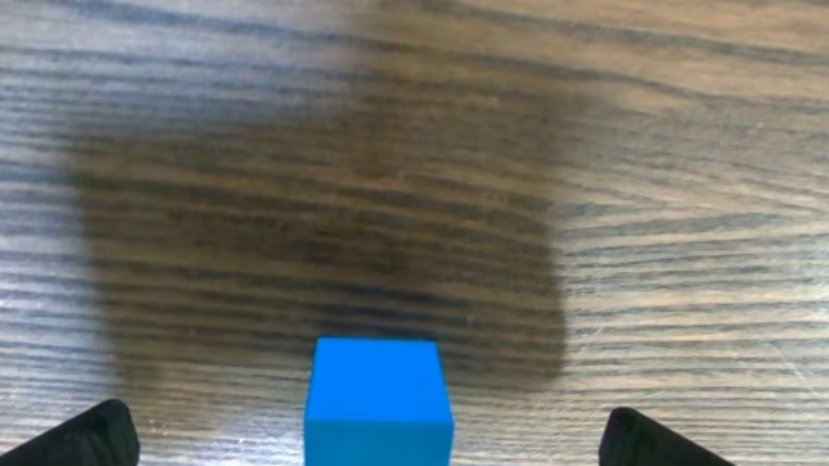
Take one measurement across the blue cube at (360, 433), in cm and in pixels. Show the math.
Actual size ≈ 2.5 cm
Opposite edges: (304, 433), (454, 433)
Size in pixels = 454 − 304 = 150 px
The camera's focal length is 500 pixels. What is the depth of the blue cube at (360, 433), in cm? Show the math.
Depth = focal length × actual size / size in pixels = 500 × 2.5 / 150 = 8.3 cm
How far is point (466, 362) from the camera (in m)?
0.11
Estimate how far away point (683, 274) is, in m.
0.10
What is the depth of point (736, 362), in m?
0.11
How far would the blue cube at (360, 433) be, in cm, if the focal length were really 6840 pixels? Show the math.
Depth = focal length × actual size / size in pixels = 6840 × 2.5 / 150 = 114.0 cm
